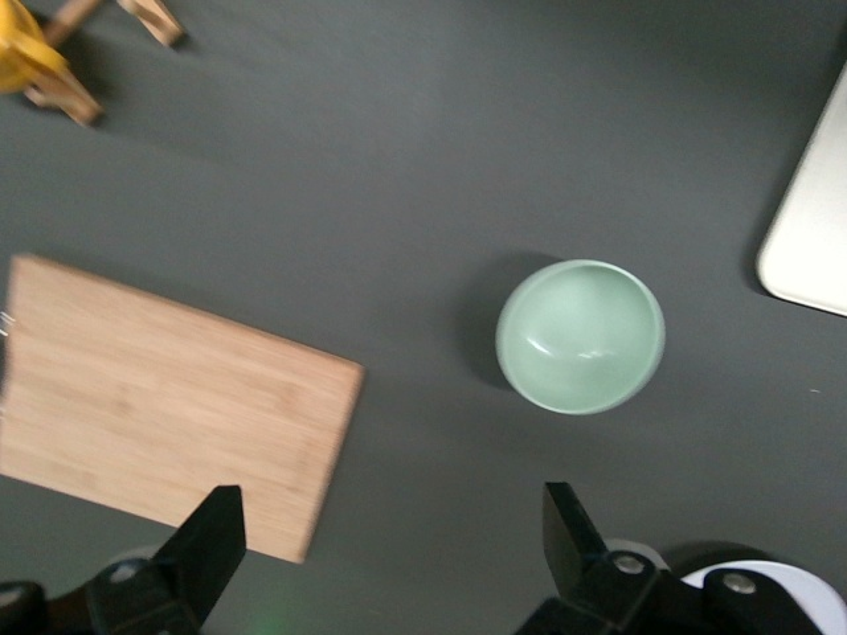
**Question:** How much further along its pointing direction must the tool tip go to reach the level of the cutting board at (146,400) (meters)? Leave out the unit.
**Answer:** 0.336

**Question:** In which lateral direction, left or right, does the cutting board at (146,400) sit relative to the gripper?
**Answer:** left

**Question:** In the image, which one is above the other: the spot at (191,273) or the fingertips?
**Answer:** the spot at (191,273)

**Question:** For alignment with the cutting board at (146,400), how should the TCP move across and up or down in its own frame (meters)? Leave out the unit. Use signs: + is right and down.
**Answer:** (-0.268, 0.043)

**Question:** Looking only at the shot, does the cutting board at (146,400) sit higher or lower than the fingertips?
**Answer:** higher

